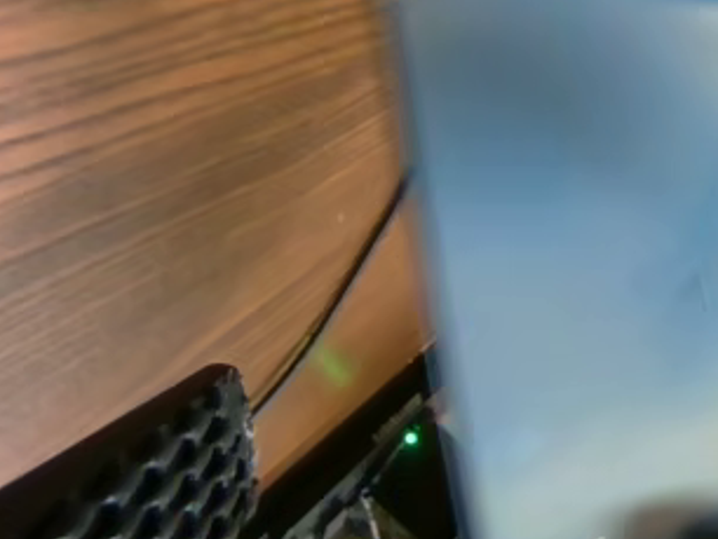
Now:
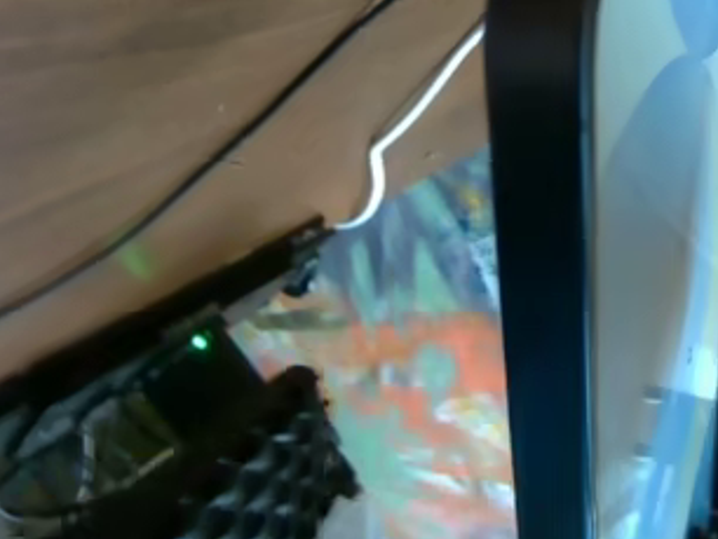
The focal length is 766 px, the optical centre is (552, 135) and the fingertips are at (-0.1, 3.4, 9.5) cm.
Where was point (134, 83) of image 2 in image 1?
[232, 221]
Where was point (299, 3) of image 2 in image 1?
[377, 90]
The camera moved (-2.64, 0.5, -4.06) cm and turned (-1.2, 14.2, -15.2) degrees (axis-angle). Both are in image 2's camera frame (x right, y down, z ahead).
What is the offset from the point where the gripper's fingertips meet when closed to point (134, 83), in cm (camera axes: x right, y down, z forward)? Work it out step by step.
Same point in image 1: (232, 221)
Lens distortion: small
With the camera's turn undone = (232, 221) rotated by (1.2, -14.2, 15.2) degrees = (-32, 89)
Shift in x = -32 - 134 = -166 px
Pixels from centre = -32 - 552 = -584 px
Depth = (focal length * move right - pixels from centre * move ahead) / shift = (766 * (-2.64) - (-584) * (-4.06)) / (-166) = (-2022.24 - 2371.04) / (-166) = -4393.28 / (-166) = 26.5 cm
Right of the camera = (x - centre x) * depth / focal length = (134 - 552) * 26.5 / 766 = -14.5 cm
Down from the camera = (y - centre y) * depth / focal length = (83 - 135) * 26.5 / 766 = -1.8 cm
From the fingertips = (right, down, depth) - fingertips = (-14.5, -1.8, 26.5) - (-0.1, 3.4, 9.5) = (-14.4, -5.2, 17.0) cm
Would the fingertips close on that exact spot? no
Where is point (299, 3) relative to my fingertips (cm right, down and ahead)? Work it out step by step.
Same point in image 1: (377, 90)
Lens distortion: small
With the camera's turn undone = (377, 90) rotated by (1.2, -14.2, 15.2) degrees = (185, -6)
Shift in x = 185 - 299 = -114 px
Pixels from centre = 185 - 552 = -367 px
Depth = (focal length * move right - pixels from centre * move ahead) / shift = (766 * (-2.64) - (-367) * (-4.06)) / (-114) = (-2022.24 - 1490.02) / (-114) = -3512.26 / (-114) = 30.8 cm
Right of the camera = (x - centre x) * depth / focal length = (299 - 552) * 30.8 / 766 = -10.2 cm
Down from the camera = (y - centre y) * depth / focal length = (3 - 135) * 30.8 / 766 = -5.3 cm
From the fingertips = (right, down, depth) - fingertips = (-10.2, -5.3, 30.8) - (-0.1, 3.4, 9.5) = (-10.1, -8.7, 21.3) cm
Would the fingertips close on that exact spot? no
